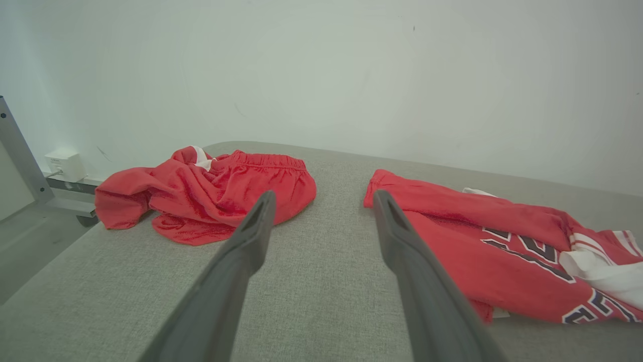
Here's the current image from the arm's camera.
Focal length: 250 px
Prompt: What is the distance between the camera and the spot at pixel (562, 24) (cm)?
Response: 47.2 centimeters or so.

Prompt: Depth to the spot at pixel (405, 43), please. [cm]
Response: Roughly 52.9 centimeters.

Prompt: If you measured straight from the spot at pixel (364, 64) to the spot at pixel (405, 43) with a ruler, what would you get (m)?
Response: Somewhere around 0.096 meters.

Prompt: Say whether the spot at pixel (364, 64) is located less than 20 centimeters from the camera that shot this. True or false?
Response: false

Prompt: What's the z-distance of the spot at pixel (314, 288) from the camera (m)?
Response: 0.225 meters, roughly.

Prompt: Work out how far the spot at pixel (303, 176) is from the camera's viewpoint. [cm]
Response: 31.3 centimeters from the camera.

